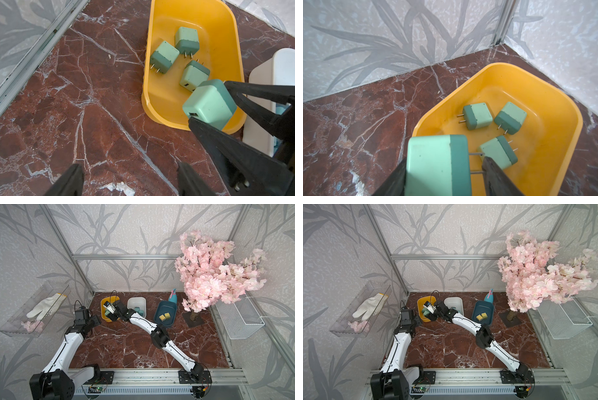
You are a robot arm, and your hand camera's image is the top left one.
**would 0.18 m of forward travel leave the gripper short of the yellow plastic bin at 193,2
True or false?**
true

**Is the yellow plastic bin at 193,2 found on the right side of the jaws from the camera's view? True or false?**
true

